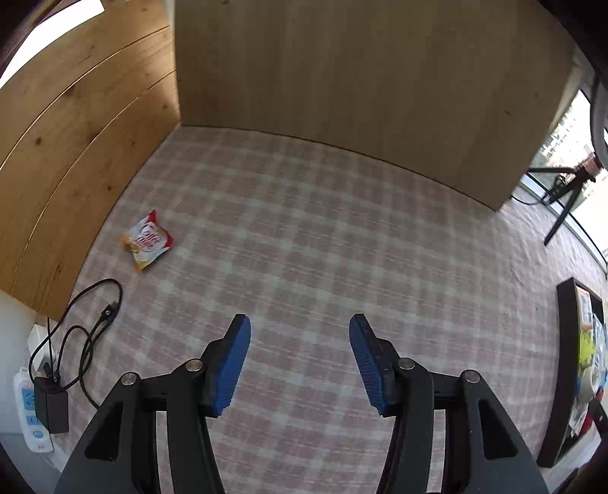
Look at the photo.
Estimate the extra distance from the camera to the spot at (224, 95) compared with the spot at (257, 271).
About 35 millimeters.

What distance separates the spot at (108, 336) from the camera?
About 175 millimeters.

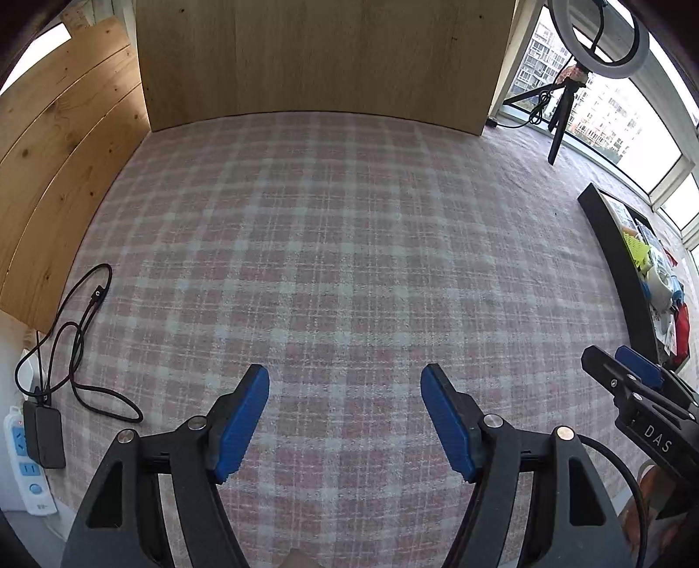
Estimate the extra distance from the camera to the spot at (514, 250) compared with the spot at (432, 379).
About 175 millimeters.

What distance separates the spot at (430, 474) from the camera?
About 176 millimeters.

